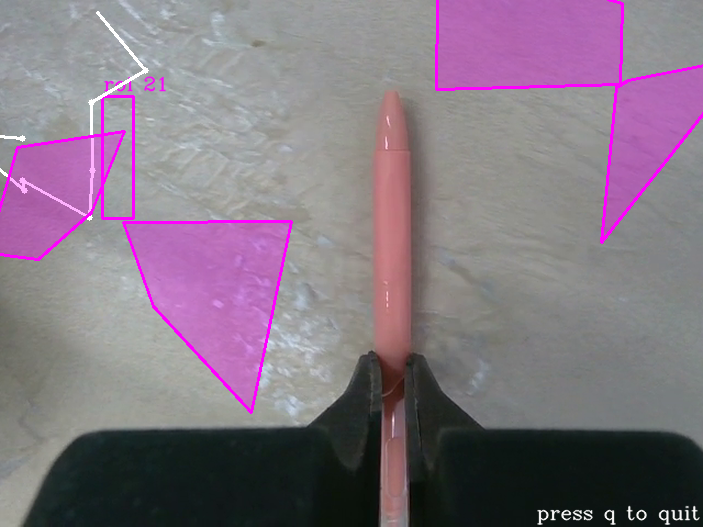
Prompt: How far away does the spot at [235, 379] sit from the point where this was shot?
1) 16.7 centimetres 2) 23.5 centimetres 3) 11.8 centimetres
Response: 1) 16.7 centimetres

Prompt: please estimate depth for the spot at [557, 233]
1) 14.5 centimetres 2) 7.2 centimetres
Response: 1) 14.5 centimetres

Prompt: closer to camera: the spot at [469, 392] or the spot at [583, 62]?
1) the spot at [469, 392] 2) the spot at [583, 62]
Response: 2) the spot at [583, 62]

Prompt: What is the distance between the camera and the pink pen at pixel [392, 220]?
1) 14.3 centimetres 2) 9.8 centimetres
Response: 1) 14.3 centimetres

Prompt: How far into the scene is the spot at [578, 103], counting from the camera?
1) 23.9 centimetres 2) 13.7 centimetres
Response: 2) 13.7 centimetres

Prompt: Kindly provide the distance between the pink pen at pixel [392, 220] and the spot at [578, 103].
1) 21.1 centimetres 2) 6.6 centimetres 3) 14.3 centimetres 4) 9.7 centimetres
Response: 2) 6.6 centimetres

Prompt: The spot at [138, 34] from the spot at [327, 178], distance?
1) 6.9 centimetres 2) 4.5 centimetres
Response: 1) 6.9 centimetres

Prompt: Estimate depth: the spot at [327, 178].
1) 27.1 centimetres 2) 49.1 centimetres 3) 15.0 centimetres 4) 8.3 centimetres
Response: 3) 15.0 centimetres

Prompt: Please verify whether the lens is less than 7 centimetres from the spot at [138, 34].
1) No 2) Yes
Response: 1) No

